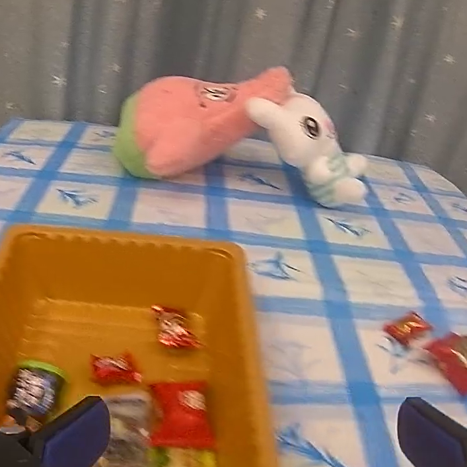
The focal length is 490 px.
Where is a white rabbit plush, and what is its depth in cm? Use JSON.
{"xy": [302, 131], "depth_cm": 59.5}
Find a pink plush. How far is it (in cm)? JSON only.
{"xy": [185, 119], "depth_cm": 59.1}
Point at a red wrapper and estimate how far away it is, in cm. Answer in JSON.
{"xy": [174, 328], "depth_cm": 41.7}
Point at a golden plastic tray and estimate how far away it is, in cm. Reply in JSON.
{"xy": [60, 296], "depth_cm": 43.2}
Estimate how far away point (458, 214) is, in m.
0.750
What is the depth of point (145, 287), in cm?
44.2
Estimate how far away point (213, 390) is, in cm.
38.1
